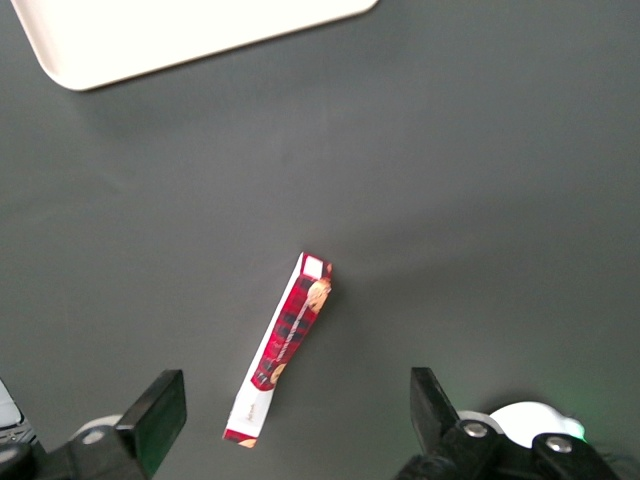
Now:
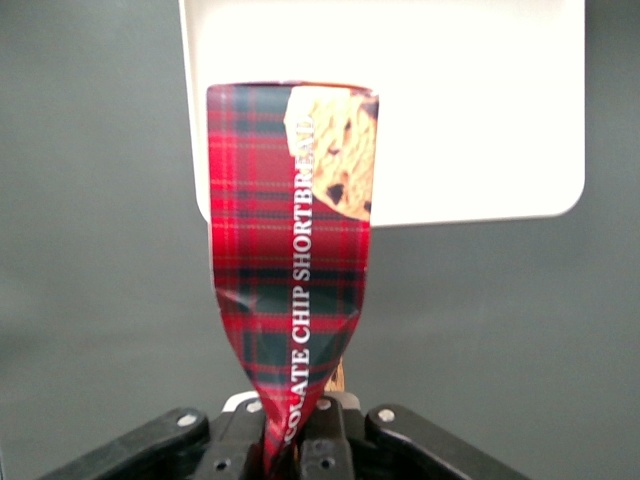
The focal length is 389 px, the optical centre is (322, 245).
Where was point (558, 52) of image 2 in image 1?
out of view
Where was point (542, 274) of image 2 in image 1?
[367, 94]
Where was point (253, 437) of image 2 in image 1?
on the gripper
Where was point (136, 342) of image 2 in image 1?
[43, 211]
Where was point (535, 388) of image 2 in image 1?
[379, 195]
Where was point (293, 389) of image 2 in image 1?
moved
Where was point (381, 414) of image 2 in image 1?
on the gripper
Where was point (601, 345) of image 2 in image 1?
[428, 149]
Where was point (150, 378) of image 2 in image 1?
[64, 239]
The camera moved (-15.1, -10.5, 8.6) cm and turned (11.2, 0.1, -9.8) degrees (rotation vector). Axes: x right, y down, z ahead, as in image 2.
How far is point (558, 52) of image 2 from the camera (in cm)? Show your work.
Same point in image 1: out of view, so can't triangulate
Depth ≈ 37.3 cm
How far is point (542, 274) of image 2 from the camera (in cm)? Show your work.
Same point in image 1: (367, 94)
Lens distortion: small
Corrected for the turn = (367, 94) rotated by (-11.2, -0.1, 9.8) degrees = (381, 185)
Parallax in x = 381 - 542 = -161 px
Pixels from centre = 381 - 322 = 59 px
Depth = (focal length · move right - pixels from centre · move ahead) / parallax = (389 · (-15.1) - 59 · 8.6) / (-161) = (-5873.9 - 507.4) / (-161) = -6381.3 / (-161) = 39.6 cm
